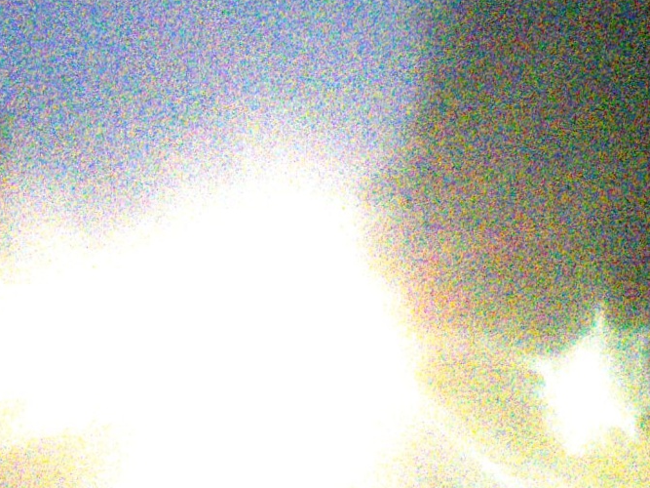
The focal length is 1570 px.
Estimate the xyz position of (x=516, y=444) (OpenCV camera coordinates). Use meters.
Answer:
(2.06, 2.06, 16.92)

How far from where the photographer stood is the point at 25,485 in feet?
46.7

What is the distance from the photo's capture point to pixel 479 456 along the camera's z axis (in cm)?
1721

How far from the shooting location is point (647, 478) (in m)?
11.2

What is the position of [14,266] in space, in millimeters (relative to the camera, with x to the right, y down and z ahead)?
(-8366, 598, 42570)

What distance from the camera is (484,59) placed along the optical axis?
98.9 feet

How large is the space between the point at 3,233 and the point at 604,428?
28.8 meters

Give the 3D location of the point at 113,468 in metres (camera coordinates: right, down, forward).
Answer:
(-2.10, 2.13, 15.61)

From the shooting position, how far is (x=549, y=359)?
652 inches

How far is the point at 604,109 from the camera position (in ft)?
107

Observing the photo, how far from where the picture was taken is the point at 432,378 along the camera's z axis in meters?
29.6

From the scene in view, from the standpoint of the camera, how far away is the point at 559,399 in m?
16.5

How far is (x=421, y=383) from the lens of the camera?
29.7 meters
